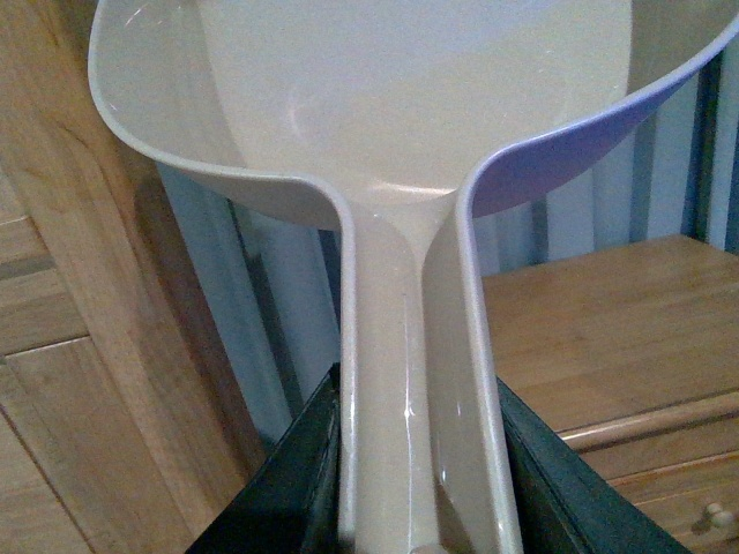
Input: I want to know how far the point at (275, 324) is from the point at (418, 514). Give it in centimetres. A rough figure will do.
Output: 77 cm
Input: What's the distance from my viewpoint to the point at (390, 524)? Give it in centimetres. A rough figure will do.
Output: 8 cm
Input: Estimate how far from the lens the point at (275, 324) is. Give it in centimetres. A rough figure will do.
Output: 83 cm
